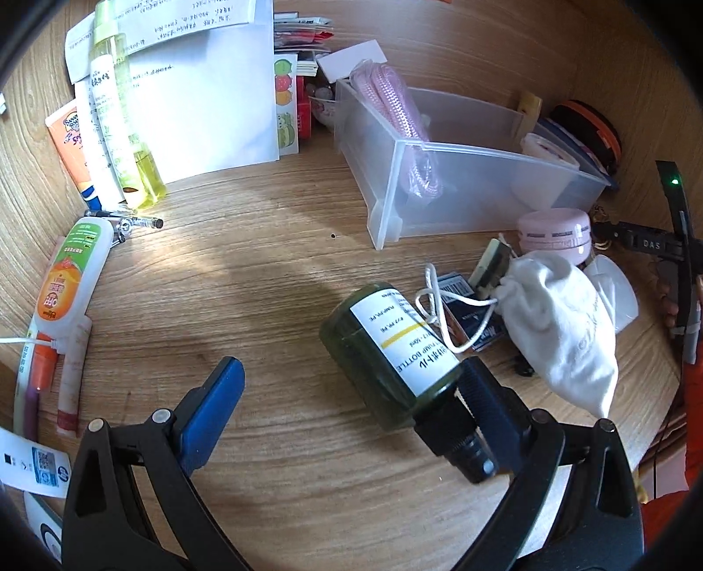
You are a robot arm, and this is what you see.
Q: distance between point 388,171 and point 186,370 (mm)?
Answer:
Approximately 152 mm
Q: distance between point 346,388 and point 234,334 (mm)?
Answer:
Approximately 66 mm
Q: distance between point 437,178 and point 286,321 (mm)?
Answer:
Approximately 118 mm
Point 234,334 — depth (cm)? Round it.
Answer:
Approximately 14 cm
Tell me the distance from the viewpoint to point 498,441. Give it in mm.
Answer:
Approximately 65 mm
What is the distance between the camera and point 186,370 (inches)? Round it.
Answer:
Approximately 5 in
